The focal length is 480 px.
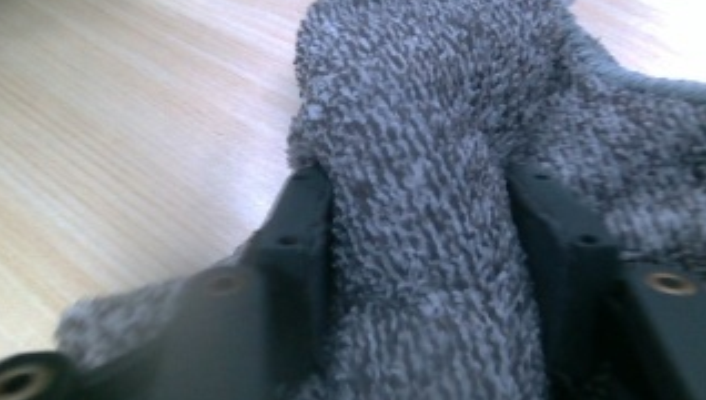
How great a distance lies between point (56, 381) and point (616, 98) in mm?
103

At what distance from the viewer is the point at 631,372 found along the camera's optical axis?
0.203ft

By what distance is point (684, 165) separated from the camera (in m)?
0.09

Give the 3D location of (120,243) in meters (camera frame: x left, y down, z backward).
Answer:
(0.055, 0.010, -0.118)

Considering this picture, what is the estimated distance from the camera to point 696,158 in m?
0.09

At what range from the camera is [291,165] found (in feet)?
0.37

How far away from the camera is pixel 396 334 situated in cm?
7.6

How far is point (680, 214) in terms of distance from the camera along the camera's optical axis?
83 mm

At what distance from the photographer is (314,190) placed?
0.09m

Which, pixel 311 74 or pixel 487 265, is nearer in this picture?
pixel 487 265

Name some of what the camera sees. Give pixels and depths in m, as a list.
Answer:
- grey cloth [440,163]: 0.086 m

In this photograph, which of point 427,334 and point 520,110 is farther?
point 520,110

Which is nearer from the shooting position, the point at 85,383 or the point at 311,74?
the point at 85,383

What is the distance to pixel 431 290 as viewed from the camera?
0.256ft

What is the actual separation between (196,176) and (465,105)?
0.07 metres

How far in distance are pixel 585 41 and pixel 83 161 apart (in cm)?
13.0

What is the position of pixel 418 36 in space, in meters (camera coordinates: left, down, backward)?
(-0.014, -0.034, -0.098)
